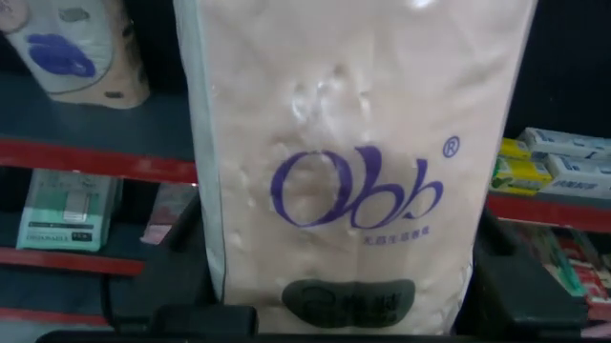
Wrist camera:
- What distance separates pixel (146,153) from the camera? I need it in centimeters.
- Pixel (146,153) is at a depth of 44.8 cm.
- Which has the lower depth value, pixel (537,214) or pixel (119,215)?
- When pixel (537,214) and pixel (119,215) are compared by distance to the camera, the closer is pixel (537,214).
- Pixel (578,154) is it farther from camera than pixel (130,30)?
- yes
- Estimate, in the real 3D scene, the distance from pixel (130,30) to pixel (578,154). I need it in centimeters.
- A straight line from pixel (130,30) to pixel (578,154) would be 74.9 cm long.
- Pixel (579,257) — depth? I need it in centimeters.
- In this image, the depth of pixel (579,257) is roughly 91.9 cm.
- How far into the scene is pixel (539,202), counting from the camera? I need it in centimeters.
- From the viewpoint of this photo, pixel (539,202) is 50.8 cm away.
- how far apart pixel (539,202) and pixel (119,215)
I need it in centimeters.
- The Euclidean distance from pixel (539,202) to pixel (119,215) measures 95.3 cm.
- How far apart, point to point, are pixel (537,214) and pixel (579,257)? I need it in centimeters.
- As the crow flies, pixel (537,214) to pixel (579,257) is 60.7 cm.
